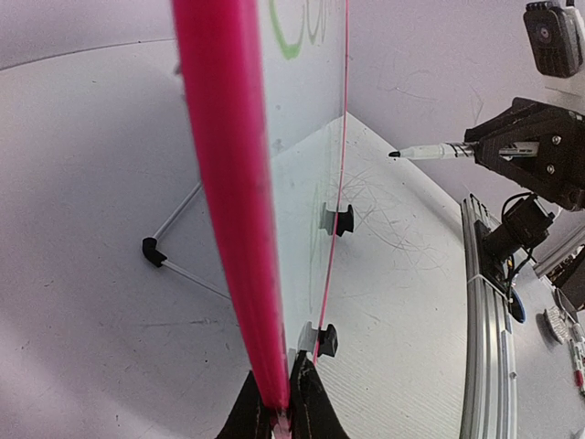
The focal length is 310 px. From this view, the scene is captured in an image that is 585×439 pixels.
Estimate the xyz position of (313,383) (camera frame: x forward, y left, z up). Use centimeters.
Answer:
(7.7, -0.8, -4.7)

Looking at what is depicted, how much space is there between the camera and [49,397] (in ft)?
0.413

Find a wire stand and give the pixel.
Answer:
[154, 251]

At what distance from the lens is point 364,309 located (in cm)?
29.9

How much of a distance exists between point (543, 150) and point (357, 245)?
23.9 cm

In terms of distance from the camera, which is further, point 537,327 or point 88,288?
point 537,327

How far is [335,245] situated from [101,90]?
1.149ft

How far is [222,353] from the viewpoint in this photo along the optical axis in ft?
0.671

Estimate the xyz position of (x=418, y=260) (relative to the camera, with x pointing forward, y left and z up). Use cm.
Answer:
(41.1, -18.9, -6.5)

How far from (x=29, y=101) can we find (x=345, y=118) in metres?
0.586

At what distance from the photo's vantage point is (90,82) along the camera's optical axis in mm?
329

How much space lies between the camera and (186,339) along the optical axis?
198mm

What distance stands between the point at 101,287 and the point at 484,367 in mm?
425

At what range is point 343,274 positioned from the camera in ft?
1.049

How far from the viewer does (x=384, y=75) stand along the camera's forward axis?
644mm

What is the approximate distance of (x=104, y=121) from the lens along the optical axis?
29.8 cm

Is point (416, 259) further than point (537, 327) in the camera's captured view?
No

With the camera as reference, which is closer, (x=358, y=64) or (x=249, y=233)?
(x=249, y=233)
